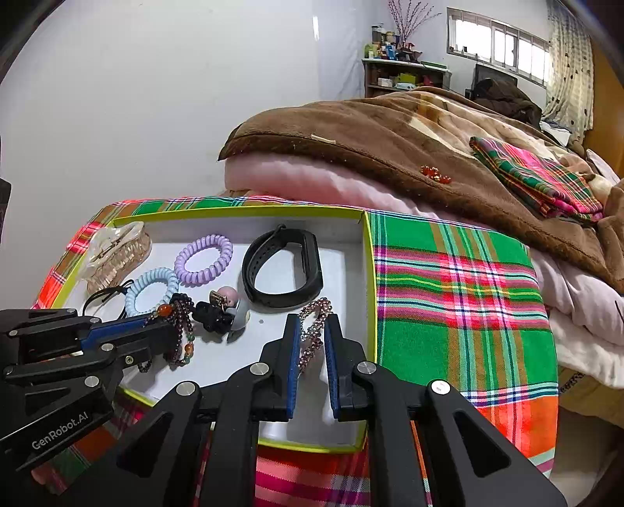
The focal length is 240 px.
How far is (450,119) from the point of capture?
506 mm

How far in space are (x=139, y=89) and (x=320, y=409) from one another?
102.1 cm

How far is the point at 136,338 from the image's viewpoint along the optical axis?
0.319 ft

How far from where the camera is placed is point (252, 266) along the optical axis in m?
0.166

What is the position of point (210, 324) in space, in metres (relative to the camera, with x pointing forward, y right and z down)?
(0.133, -0.060, 0.038)

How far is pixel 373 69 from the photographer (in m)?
1.554

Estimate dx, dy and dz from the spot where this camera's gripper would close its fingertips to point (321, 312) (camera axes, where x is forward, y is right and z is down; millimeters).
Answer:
(12, 6, -7)

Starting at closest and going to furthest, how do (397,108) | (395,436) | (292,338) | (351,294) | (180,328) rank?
1. (395,436)
2. (292,338)
3. (180,328)
4. (351,294)
5. (397,108)

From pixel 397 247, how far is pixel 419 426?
0.469 ft

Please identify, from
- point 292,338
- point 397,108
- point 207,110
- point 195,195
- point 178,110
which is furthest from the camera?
point 195,195

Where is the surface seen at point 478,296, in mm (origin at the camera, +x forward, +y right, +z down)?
(145, 125, 25)

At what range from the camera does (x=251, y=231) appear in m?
0.193

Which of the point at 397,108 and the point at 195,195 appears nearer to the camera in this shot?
the point at 397,108

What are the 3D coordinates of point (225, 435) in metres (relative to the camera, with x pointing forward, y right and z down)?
(0.049, -0.022, 0.046)

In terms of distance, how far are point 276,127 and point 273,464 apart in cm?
42.4

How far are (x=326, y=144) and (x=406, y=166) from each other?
12.8 cm

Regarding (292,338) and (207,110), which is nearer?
(292,338)

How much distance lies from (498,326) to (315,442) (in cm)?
14.0

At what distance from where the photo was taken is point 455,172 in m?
0.341

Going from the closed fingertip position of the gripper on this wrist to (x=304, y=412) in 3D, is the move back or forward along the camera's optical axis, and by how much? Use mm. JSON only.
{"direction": "back", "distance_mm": 21}

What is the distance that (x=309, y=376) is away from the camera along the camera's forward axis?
0.122 meters

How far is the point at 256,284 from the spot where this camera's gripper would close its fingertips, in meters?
0.059

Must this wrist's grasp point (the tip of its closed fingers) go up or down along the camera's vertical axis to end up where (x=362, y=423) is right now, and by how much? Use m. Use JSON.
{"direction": "down", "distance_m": 0.031}

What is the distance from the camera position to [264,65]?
89.6 cm

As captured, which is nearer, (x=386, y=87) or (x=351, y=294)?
(x=351, y=294)

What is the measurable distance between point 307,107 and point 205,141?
689 mm

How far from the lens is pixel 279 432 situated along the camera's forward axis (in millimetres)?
101
